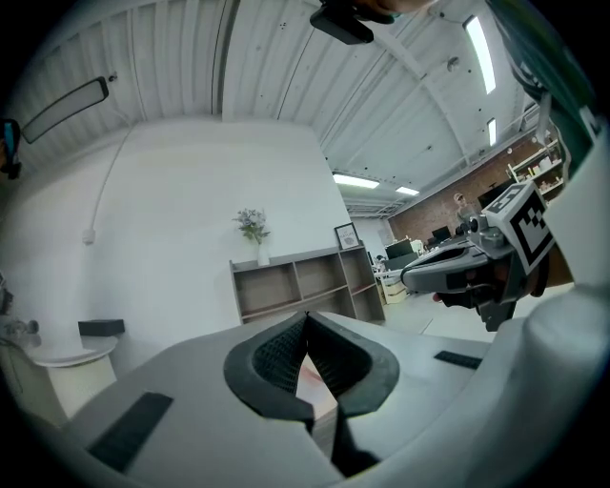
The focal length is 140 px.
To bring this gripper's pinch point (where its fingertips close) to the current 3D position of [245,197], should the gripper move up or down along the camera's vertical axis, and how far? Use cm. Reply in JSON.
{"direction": "up", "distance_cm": 33.4}

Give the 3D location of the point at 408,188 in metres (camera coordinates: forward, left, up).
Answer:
(2.961, -2.529, 1.376)

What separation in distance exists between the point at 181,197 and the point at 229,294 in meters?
0.607

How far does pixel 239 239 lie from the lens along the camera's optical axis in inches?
28.78

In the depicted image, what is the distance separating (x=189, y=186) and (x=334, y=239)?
3.234ft

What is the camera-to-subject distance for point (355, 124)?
1.464m

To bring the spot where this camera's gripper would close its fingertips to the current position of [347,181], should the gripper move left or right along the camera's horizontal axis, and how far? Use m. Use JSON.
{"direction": "right", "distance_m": 0.628}

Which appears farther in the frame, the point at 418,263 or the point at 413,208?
the point at 413,208

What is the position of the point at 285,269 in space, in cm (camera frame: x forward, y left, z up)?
(78.7, 10.9, -13.9)

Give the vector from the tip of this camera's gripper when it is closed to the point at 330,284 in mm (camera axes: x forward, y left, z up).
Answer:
(764, -149, -199)

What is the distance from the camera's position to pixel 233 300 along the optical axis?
631 millimetres

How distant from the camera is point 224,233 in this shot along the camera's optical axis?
706mm

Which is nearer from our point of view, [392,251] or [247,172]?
[247,172]

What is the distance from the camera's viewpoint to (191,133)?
0.764 metres

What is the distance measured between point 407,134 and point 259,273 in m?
2.846

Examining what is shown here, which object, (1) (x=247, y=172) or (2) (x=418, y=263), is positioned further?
(1) (x=247, y=172)

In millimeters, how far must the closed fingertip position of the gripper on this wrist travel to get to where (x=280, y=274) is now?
683

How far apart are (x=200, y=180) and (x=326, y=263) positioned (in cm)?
94.1

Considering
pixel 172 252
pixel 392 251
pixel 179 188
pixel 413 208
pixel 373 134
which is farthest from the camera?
pixel 413 208

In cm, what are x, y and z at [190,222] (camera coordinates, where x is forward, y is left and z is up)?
(64.0, 60.8, 11.5)

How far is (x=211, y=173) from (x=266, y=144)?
1.725 ft

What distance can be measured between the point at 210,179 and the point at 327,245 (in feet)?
2.819

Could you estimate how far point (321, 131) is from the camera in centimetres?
149.7

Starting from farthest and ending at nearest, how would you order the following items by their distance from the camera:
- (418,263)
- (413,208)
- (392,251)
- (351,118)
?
(413,208)
(392,251)
(351,118)
(418,263)

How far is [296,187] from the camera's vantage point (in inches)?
39.22

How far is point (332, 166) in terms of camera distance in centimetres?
218.4

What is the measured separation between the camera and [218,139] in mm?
846
